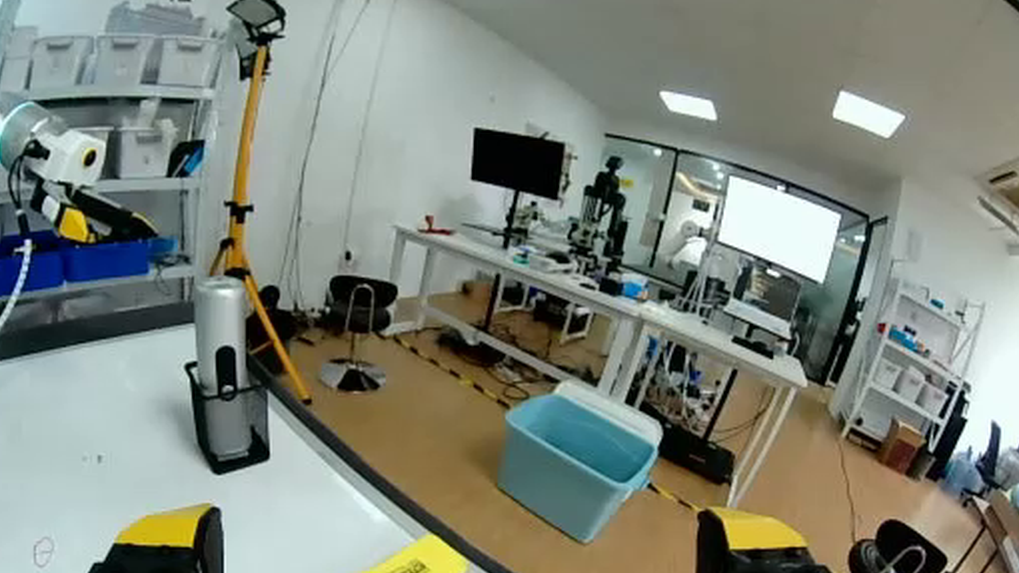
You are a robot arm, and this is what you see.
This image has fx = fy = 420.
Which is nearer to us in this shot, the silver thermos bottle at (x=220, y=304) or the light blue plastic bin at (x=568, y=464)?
The silver thermos bottle
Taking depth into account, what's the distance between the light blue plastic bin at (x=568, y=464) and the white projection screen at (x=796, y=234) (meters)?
1.496m
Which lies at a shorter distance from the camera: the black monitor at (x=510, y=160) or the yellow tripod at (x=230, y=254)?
The yellow tripod
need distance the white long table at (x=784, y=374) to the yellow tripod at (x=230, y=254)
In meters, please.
2.476m
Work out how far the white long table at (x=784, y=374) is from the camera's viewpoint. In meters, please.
1.268m
